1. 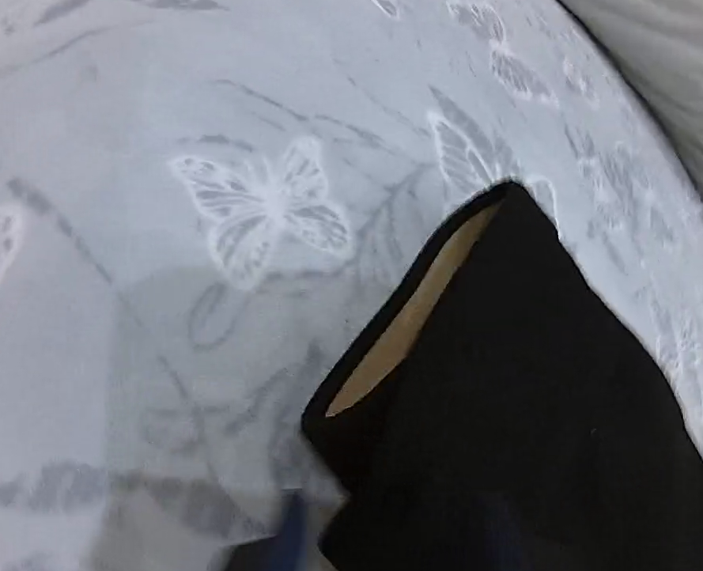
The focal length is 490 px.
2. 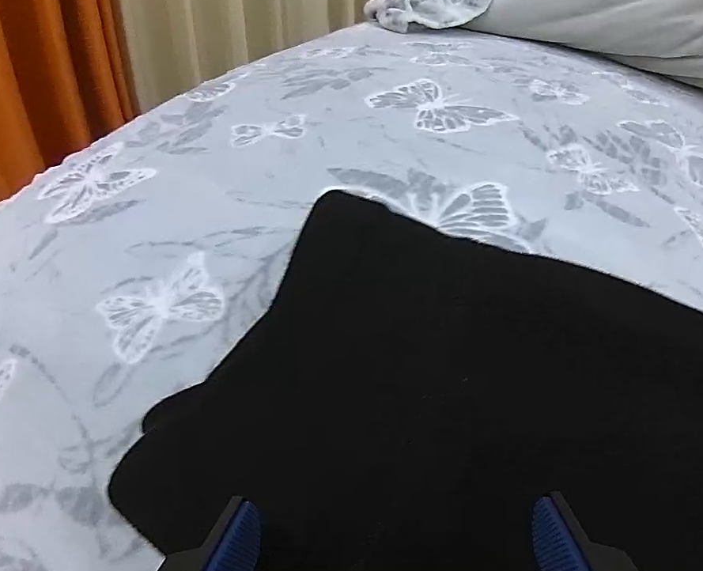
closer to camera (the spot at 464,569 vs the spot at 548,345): spot at 464,569
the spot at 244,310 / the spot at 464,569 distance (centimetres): 15.5
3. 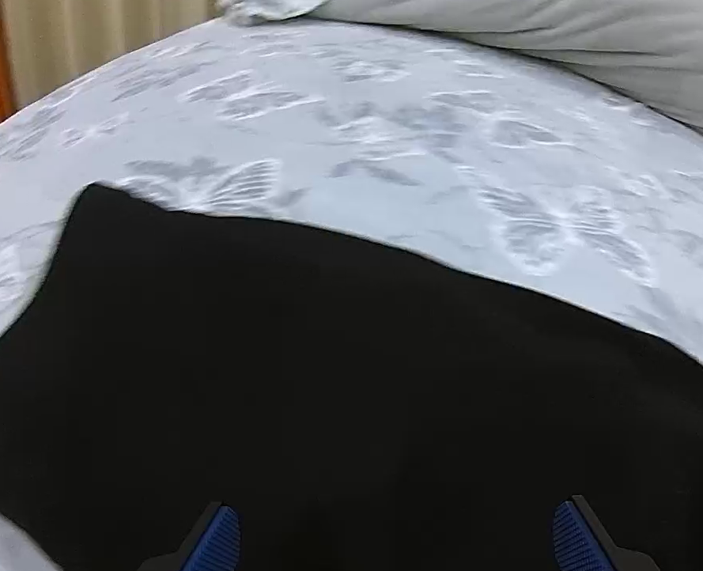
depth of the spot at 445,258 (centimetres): 29.6
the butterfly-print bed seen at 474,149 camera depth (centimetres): 41.6
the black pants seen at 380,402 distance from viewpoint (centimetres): 18.9
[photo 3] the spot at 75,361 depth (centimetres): 19.6
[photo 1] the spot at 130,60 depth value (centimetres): 17.0
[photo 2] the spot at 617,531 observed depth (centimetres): 13.4
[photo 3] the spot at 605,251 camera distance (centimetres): 33.2
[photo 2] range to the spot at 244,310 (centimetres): 23.4
